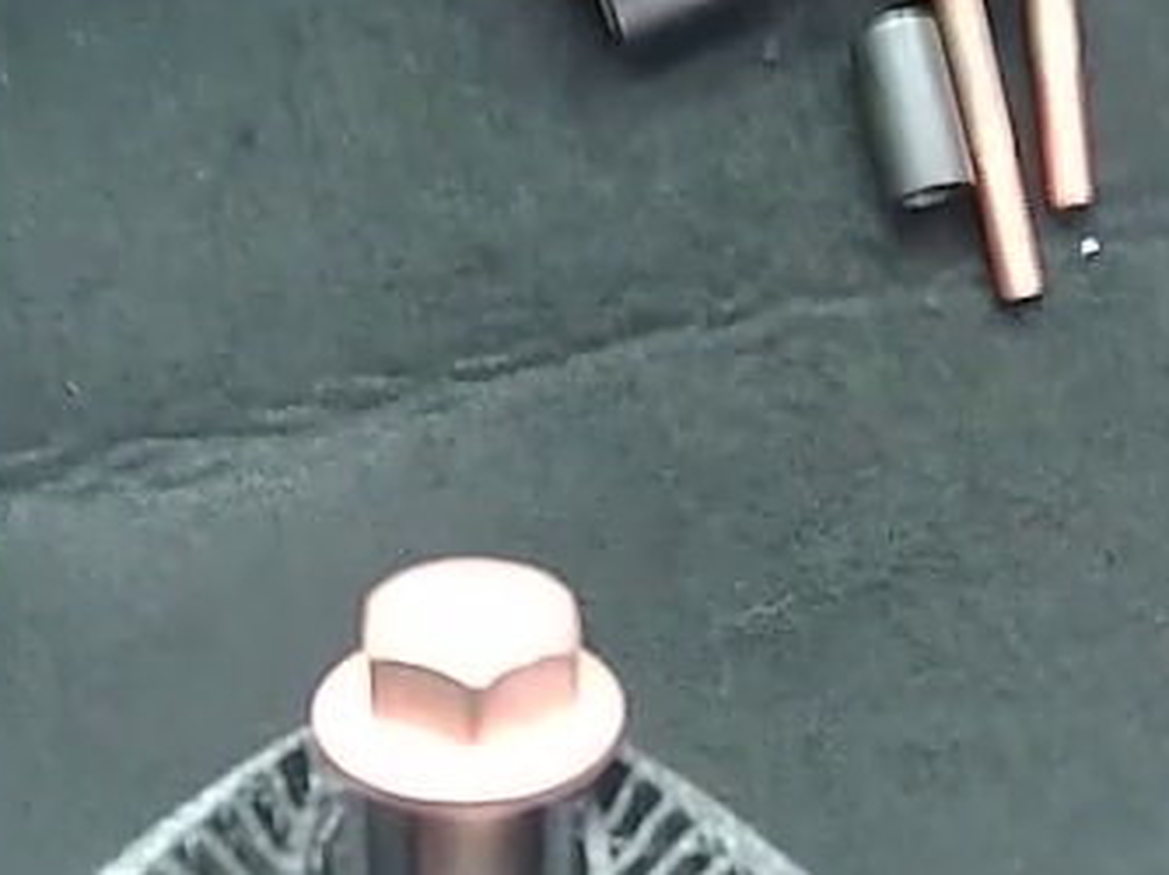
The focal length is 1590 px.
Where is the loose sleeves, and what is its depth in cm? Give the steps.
Location: (911, 99)
Endpoints: (889, 9), (928, 204)
Apparent size = √((928 - 889)² + (204 - 9)²) = 199 px
Actual size ≈ 3.9 cm
Depth = focal length × actual size / apparent size = 1590 × 3.9 / 199 = 31.2 cm
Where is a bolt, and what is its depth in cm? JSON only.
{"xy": [467, 684], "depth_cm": 11.2}
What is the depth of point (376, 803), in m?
0.12
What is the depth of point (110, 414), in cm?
32.1
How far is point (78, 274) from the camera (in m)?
0.32
